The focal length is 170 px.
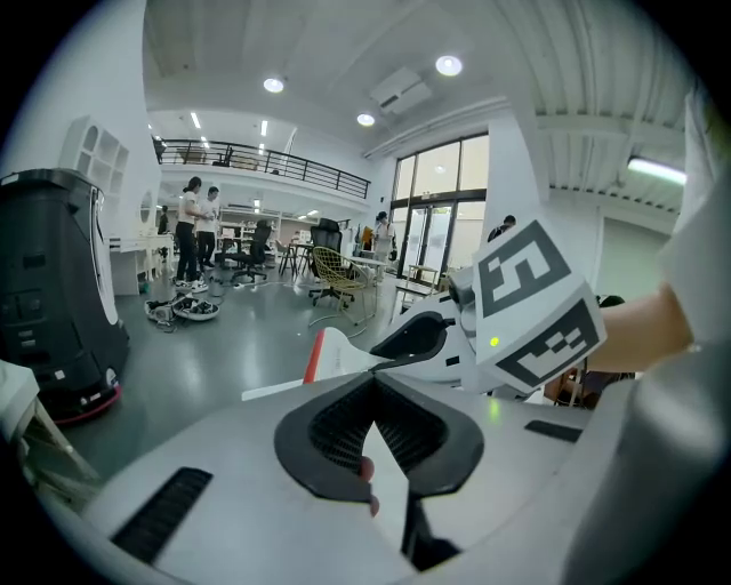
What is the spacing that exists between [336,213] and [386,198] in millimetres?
2128

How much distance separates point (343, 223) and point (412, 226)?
351.8 cm

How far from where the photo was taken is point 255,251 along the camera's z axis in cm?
259.2

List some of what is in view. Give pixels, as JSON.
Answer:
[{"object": "dark machine", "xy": [51, 296]}]

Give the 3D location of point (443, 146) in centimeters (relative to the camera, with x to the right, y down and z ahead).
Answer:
(216.8, -419.6, 391.9)

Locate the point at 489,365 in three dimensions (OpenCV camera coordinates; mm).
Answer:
(61, 38, 74)

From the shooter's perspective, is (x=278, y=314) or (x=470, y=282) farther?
(x=278, y=314)

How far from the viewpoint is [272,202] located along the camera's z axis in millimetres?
5228

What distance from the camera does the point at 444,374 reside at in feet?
0.397

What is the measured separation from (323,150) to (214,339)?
6.386 metres

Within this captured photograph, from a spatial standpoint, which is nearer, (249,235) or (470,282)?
(470,282)

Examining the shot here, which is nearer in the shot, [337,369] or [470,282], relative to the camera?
[470,282]

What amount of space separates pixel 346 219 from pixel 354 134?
3419 mm

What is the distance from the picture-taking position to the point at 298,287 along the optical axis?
9.100 feet

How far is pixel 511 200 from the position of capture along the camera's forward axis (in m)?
2.625

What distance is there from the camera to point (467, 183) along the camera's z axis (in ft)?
11.789

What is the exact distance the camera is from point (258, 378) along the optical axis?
2.736ft

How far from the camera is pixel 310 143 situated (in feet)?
14.724
